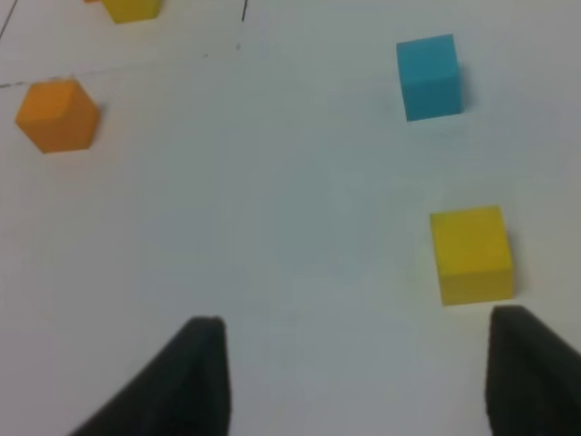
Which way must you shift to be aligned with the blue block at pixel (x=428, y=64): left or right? From the hand's current position, the blue block at pixel (x=428, y=64) is to the right.
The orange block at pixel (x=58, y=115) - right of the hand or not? no
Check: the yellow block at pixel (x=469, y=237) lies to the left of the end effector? no
